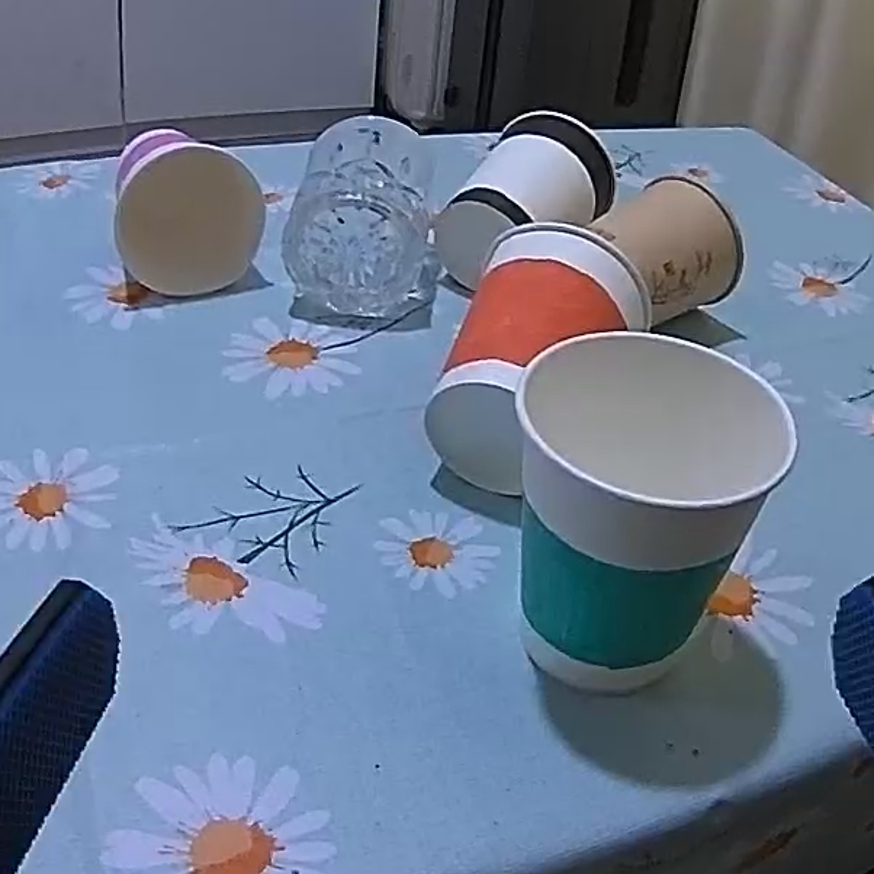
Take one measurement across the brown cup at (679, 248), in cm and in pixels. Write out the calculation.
Actual size: about 6.6 cm
Endpoints: (641, 189), (714, 302)
Size in the image = sqrt((714 - 641)^2 + (302 - 189)^2) = 135 px
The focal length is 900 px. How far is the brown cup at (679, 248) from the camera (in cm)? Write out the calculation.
Distance from the camera = focal length * actual size / size in the image = 900 * 6.6 / 135 = 44.0 cm
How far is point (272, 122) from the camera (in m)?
1.716
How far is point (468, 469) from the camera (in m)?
0.329
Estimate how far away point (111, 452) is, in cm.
32.5
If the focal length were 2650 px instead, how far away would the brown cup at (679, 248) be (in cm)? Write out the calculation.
Distance from the camera = focal length * actual size / size in the image = 2650 * 6.6 / 135 = 129.6 cm
